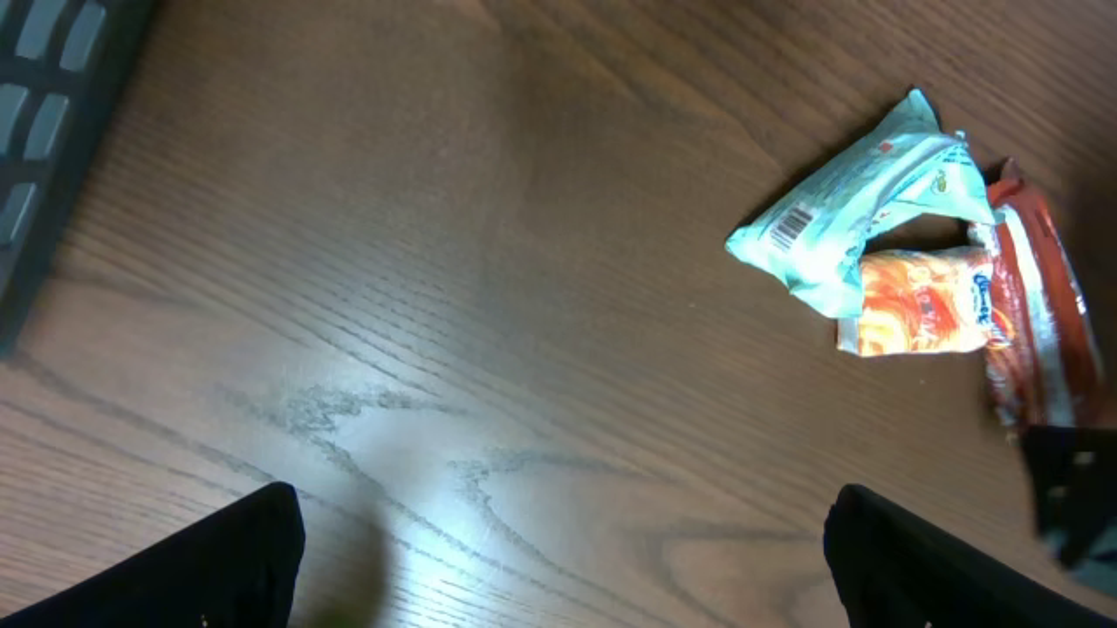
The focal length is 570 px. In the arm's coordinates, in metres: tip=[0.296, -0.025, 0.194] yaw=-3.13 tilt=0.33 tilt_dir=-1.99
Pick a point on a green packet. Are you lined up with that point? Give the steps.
Green packet: at (904, 175)
Where the gripper would land: (503, 319)
Error right in the image ≈ 0.183 m
Error up in the image ≈ 0.074 m
Image right, in the arm's axes = (cos(yaw), sin(yaw)) = (cos(-3.13), sin(-3.13)) = (-1.000, -0.012)
Image up, in the arm's axes = (-sin(yaw), cos(yaw)) = (0.012, -1.000)
Move = error right × image right + error up × image up = 0.183 × (-1.000, -0.012) + 0.074 × (0.012, -1.000) = (-0.182, -0.076) m
Target = tip + move = (0.296, -0.025) + (-0.182, -0.076) = (0.114, -0.101) m
Length of the move = √((-0.182)² + (-0.076)²) = 0.197 m
Lined up (within 0.02 m)? 0.197 ≥ 0.02, so no
